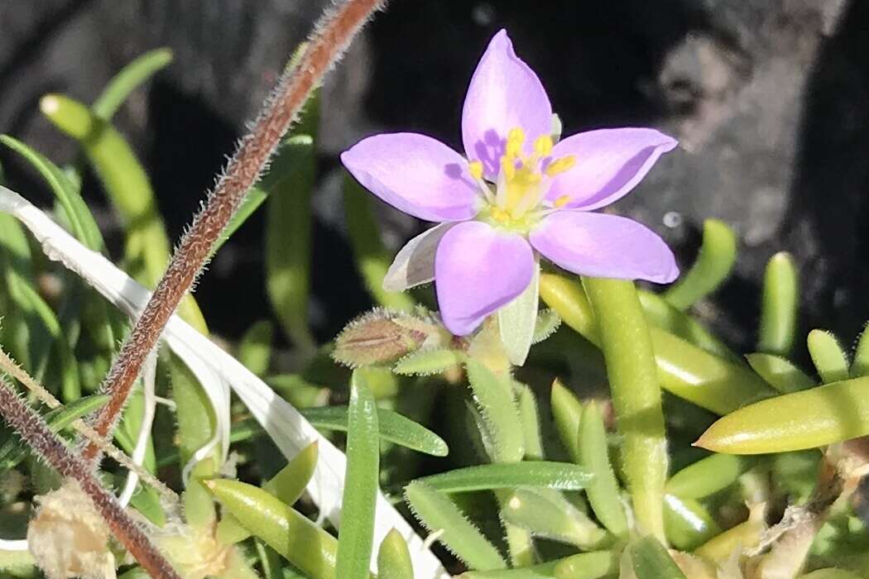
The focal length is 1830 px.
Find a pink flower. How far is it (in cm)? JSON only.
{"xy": [512, 195], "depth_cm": 10.3}
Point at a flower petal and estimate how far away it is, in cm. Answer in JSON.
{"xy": [604, 246], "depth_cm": 10.0}
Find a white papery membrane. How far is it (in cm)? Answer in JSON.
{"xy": [325, 489], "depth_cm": 10.9}
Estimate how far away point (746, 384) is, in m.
0.112
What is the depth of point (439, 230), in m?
0.103
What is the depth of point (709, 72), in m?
0.134
